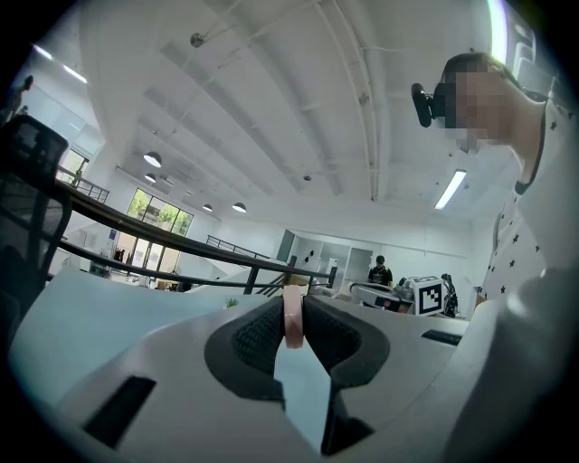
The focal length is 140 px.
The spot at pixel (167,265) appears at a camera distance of 556.7 cm.
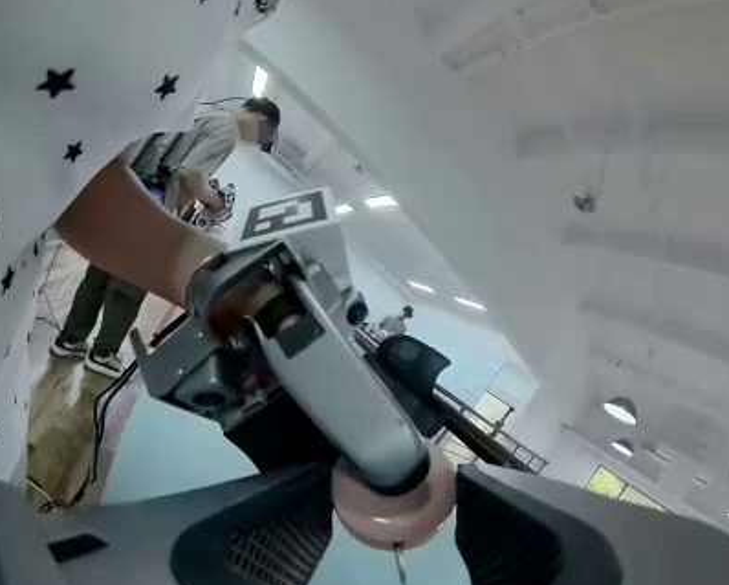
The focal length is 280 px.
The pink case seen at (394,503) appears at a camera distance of 9.5 cm.
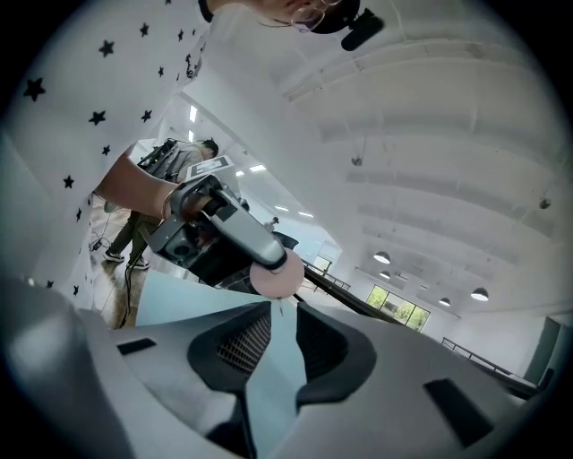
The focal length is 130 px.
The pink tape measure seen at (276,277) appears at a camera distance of 12.5 cm.
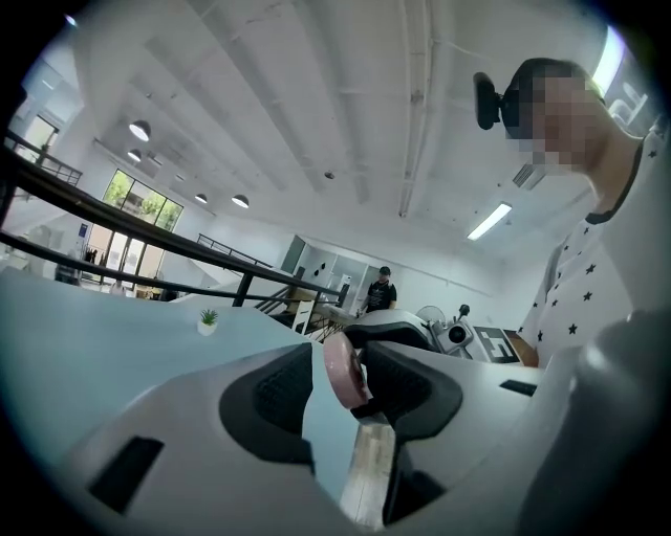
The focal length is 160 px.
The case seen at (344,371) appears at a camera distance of 7.9 cm.
